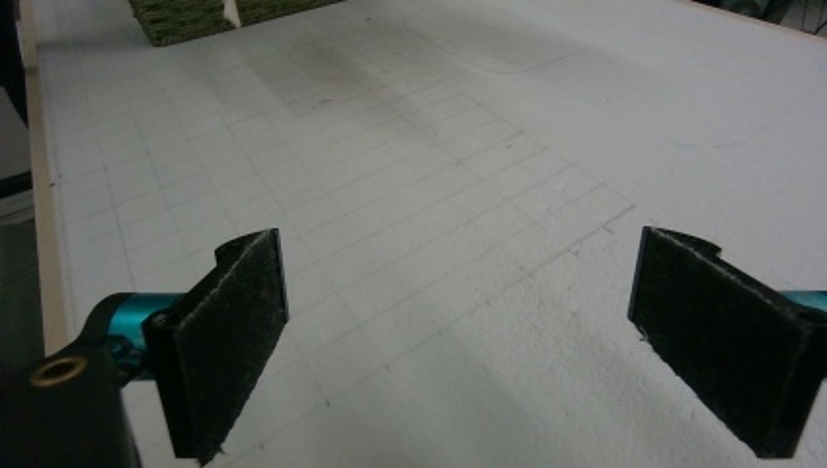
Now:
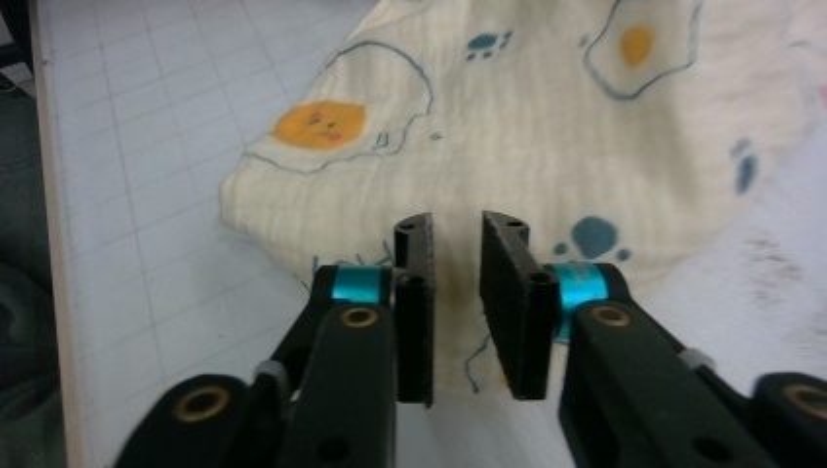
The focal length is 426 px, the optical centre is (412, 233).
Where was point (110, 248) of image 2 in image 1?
hidden
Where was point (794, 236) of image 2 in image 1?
hidden
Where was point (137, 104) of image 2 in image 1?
[139, 210]
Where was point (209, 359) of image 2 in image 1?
hidden
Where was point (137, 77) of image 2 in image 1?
[138, 189]
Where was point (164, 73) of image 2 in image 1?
[163, 184]
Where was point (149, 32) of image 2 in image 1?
[148, 154]
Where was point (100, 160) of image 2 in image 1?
[105, 257]
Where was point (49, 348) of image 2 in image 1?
out of view
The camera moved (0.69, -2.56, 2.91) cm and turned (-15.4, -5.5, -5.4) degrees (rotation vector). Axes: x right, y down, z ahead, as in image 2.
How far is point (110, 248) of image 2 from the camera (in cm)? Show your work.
Same point in image 1: hidden, so can't triangulate
Estimated depth ~ 15.2 cm
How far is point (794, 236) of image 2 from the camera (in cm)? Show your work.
Same point in image 1: hidden, so can't triangulate
Estimated depth ~ 13.9 cm
